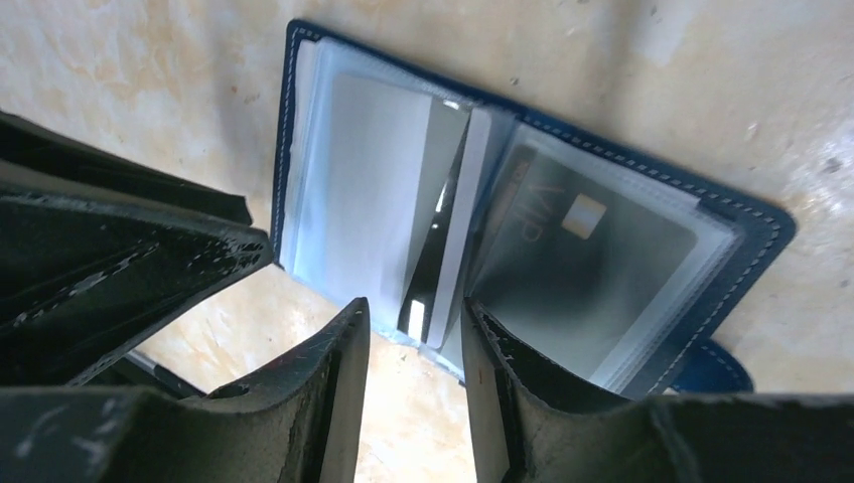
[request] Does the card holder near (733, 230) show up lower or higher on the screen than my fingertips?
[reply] Higher.
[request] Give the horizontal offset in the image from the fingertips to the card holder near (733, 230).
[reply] 3.3 in right.
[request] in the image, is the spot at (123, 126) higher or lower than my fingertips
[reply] Higher.
